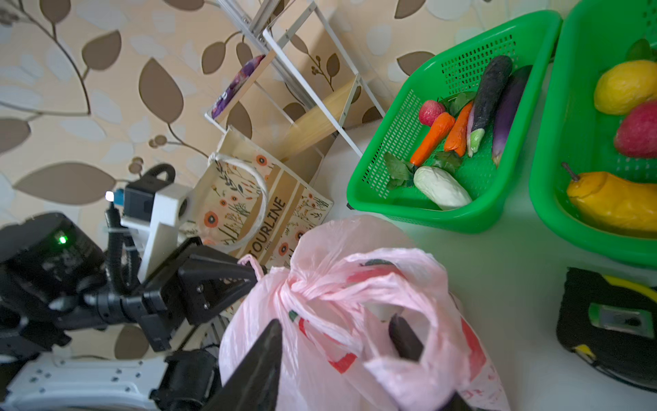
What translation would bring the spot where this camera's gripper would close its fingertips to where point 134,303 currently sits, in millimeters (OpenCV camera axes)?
(-175, 34, 105)

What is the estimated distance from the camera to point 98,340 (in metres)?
0.569

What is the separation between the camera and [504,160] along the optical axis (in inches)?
10.11

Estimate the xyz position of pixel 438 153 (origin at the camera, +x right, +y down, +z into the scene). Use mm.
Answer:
(181, -77, 409)

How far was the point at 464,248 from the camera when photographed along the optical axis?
12.98 inches

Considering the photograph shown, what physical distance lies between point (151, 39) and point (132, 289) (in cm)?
67.6

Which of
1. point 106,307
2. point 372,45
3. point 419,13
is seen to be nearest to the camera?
point 106,307

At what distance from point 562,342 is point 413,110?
44.5cm

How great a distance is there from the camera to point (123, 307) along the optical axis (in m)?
0.226

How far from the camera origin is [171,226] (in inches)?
8.94

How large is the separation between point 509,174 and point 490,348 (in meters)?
0.179

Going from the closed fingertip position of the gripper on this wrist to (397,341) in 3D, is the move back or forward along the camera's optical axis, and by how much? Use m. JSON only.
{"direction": "back", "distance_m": 0.017}

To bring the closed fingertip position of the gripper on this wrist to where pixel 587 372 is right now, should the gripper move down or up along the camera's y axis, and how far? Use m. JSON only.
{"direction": "down", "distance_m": 0.091}

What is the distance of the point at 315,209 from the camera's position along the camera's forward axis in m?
0.633

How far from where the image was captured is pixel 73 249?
21.1cm

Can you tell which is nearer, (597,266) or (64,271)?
(64,271)

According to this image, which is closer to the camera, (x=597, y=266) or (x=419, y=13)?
(x=597, y=266)

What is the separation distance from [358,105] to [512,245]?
0.615 metres

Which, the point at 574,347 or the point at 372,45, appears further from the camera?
the point at 372,45

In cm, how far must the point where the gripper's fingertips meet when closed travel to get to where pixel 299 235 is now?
52.9

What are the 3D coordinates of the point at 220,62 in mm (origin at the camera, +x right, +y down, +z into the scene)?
(-359, -395, 707)

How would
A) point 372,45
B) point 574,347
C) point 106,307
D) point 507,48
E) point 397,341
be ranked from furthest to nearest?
point 372,45 → point 507,48 → point 106,307 → point 574,347 → point 397,341

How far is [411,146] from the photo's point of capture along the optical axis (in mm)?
516

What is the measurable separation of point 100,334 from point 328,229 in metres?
0.763

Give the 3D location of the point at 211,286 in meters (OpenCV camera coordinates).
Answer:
(-0.137, 0.089, 0.250)

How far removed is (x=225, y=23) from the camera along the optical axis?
71.3 cm

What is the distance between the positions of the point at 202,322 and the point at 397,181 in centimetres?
38.8
